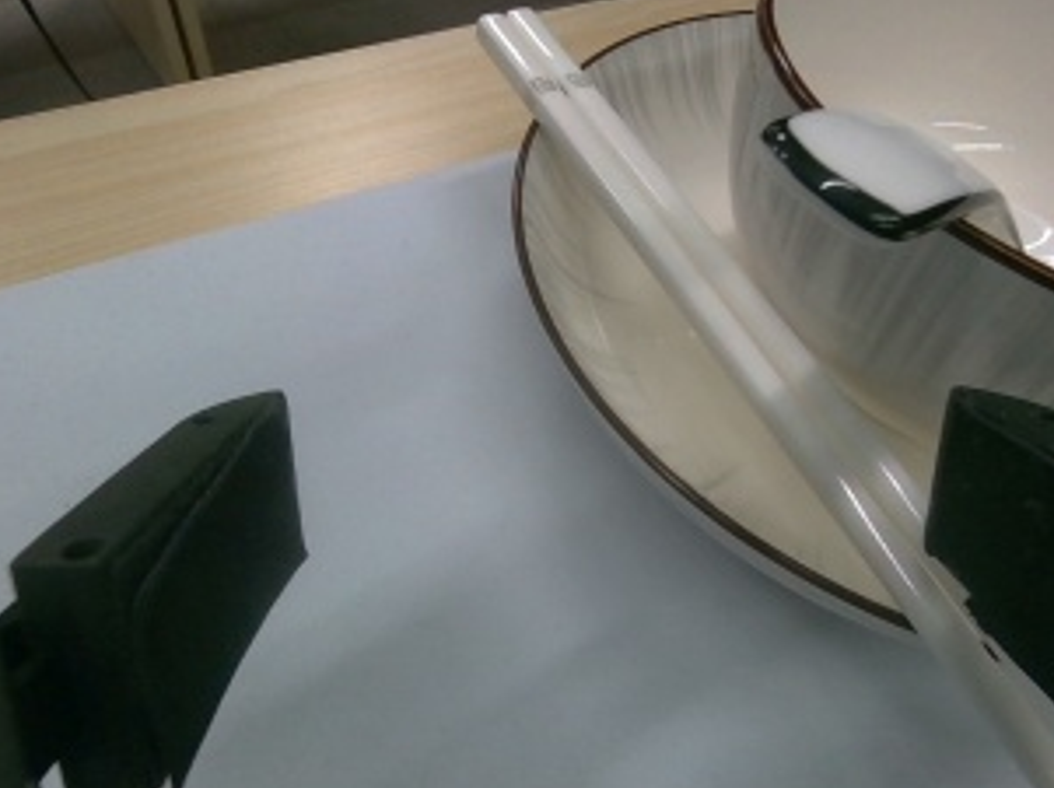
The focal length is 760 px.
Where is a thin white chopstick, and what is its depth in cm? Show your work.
Position in the image: (824, 436)
Edges: (771, 428), (827, 386)
Size in pixels = sqrt((827 - 771)^2 + (428 - 386)^2) = 70 px
Real size ≈ 1.1 cm
Distance from the camera = focal length * real size / size in pixels = 760 * 1.1 / 70 = 11.9 cm
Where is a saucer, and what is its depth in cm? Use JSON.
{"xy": [660, 390], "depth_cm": 15.8}
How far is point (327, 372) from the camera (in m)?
0.159
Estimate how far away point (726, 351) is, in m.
0.124
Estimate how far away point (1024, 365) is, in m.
0.094
